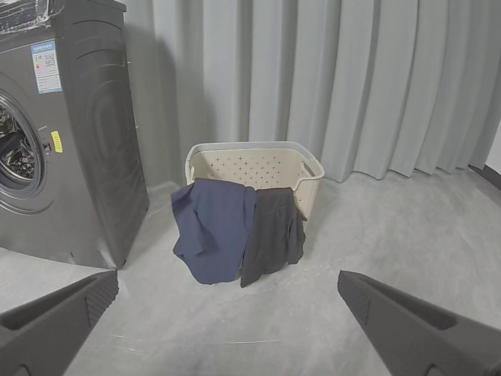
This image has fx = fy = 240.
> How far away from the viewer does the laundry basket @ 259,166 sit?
Roughly 83.7 centimetres from the viewpoint.
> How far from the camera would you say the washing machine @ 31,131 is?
Roughly 49.9 centimetres.
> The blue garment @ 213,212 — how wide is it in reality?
About 18.1 centimetres, judging by the image.
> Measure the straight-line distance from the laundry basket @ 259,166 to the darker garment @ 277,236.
The distance is about 28.8 centimetres.
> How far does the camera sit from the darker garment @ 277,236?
About 61.4 centimetres from the camera.
